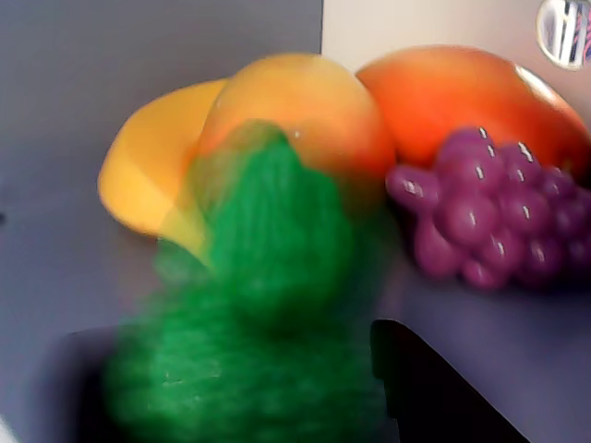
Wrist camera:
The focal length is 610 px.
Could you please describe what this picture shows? A blurry, textured green object is close to the camera between dark gripper fingers, with several glossy toy-like fruits, including a bunch of grapes, on a greyish surface behind it.
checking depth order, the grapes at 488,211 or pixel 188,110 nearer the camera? It's the grapes at 488,211.
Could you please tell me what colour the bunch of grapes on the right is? Purple.
